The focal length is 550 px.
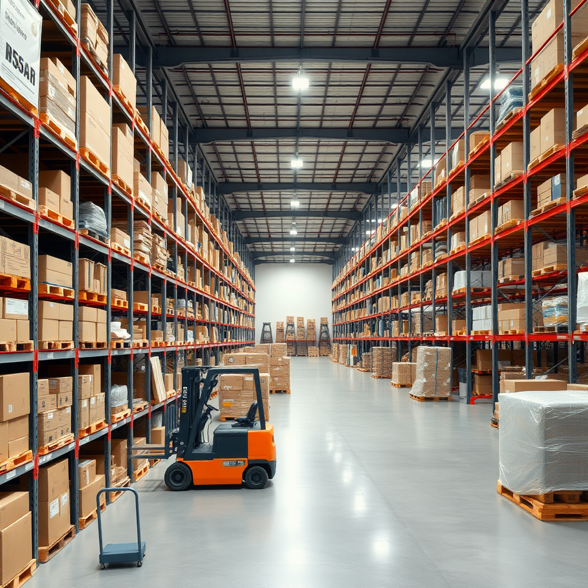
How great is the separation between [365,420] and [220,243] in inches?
397

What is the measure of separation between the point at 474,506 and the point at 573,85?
6.33m

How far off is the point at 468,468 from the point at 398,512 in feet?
6.52

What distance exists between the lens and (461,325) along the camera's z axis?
505 inches

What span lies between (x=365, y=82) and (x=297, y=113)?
2559 millimetres

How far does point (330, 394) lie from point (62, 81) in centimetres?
1140

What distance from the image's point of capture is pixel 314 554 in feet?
12.9

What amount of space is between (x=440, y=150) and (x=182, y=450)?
55.3ft

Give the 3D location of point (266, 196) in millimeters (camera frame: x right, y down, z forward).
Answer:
(-1305, -4559, 25750)

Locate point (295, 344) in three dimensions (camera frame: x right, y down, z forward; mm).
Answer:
(111, 3870, 42344)

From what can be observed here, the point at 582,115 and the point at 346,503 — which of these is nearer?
the point at 346,503

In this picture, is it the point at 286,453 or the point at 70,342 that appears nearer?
the point at 70,342

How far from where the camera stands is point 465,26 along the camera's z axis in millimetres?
11547

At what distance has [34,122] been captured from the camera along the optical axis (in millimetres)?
4004

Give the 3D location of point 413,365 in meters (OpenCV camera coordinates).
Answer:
(3.57, 2.13, 16.38)

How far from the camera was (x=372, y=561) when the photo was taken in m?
3.81

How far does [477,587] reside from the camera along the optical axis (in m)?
3.41

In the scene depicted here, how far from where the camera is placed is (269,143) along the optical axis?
18.5 meters

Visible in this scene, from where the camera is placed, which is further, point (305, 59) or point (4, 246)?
point (305, 59)

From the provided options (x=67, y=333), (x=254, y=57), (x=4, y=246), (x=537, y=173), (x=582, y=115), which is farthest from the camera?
(x=254, y=57)

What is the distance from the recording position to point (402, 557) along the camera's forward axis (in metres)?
3.88

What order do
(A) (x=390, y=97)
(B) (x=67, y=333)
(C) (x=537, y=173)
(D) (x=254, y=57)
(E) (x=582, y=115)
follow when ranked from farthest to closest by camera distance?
(A) (x=390, y=97)
(D) (x=254, y=57)
(C) (x=537, y=173)
(E) (x=582, y=115)
(B) (x=67, y=333)

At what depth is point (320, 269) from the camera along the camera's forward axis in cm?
4300
